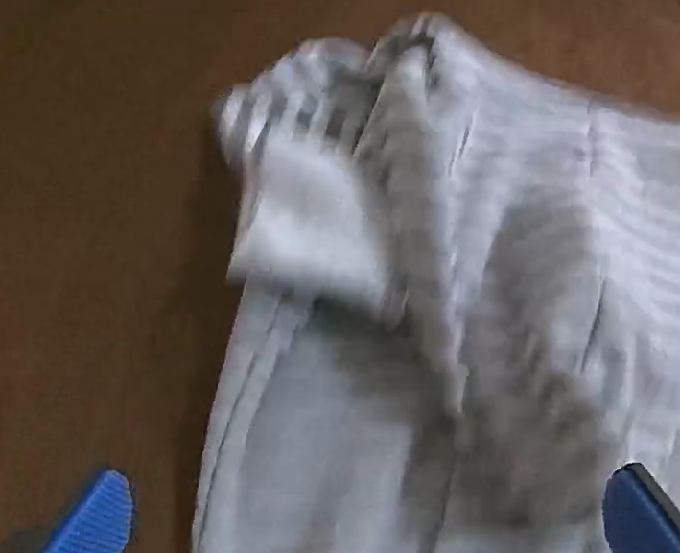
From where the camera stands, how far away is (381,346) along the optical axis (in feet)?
0.909

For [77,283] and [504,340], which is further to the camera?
[77,283]

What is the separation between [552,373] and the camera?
0.211m

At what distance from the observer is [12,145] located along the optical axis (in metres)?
0.338

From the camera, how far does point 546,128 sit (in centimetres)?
31.1

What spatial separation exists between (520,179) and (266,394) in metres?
0.164

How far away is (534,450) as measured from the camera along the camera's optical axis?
217 millimetres

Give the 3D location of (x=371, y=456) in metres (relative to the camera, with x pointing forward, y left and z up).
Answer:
(0.249, -0.014, -0.079)

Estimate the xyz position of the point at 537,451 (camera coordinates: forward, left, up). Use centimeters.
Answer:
(21.6, -7.8, -6.9)

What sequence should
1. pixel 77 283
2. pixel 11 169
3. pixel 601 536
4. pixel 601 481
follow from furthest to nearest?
pixel 11 169, pixel 77 283, pixel 601 536, pixel 601 481

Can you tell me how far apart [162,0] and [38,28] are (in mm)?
104

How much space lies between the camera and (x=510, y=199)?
0.916ft

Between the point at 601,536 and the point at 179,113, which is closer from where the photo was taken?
the point at 601,536

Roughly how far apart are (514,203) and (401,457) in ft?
0.434

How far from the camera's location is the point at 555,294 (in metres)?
0.228

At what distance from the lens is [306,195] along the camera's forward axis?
26.8 cm

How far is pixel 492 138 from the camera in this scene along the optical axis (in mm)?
299

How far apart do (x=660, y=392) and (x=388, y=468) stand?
0.123 m

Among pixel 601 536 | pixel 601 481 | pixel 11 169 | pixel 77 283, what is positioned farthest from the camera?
pixel 11 169

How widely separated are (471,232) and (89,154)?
234mm

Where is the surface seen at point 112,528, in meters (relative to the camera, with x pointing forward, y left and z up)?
(0.102, 0.045, -0.049)

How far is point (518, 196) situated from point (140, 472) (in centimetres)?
22.2

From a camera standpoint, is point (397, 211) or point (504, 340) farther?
point (397, 211)
